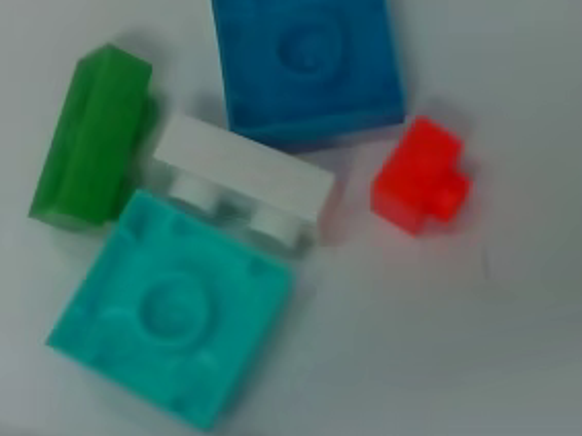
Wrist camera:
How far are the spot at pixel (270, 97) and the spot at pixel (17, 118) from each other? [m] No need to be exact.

0.05 m

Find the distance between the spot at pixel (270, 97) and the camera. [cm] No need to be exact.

23 cm

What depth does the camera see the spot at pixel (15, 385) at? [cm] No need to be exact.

22 cm

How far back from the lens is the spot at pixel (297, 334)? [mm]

222 mm

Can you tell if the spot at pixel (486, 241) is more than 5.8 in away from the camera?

yes

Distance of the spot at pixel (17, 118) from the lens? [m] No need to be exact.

0.24 m

